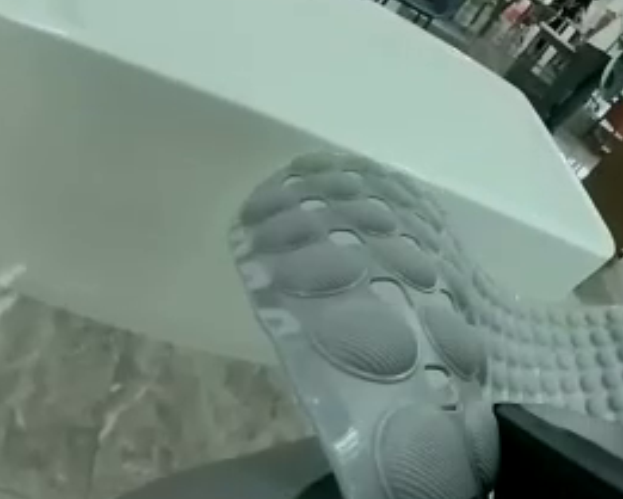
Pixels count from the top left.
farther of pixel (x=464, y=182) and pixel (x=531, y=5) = pixel (x=531, y=5)
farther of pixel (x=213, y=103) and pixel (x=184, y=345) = pixel (x=184, y=345)
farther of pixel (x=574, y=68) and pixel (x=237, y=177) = pixel (x=574, y=68)
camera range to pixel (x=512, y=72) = 2969 millimetres
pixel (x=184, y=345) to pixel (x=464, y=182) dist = 630 millimetres
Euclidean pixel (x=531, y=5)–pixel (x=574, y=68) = 1429 millimetres
